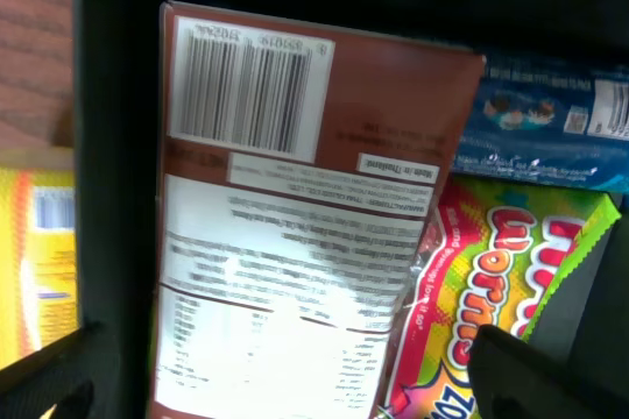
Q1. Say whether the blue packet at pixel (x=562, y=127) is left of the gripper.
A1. No

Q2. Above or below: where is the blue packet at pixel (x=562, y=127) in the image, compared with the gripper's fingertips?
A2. In the image, the blue packet at pixel (x=562, y=127) is above the gripper's fingertips.

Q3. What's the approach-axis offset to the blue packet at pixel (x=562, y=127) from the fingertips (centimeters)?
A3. 4.2 centimeters or so.

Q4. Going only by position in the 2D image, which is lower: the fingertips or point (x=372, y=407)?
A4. Point (x=372, y=407) is lower in the 2D image.

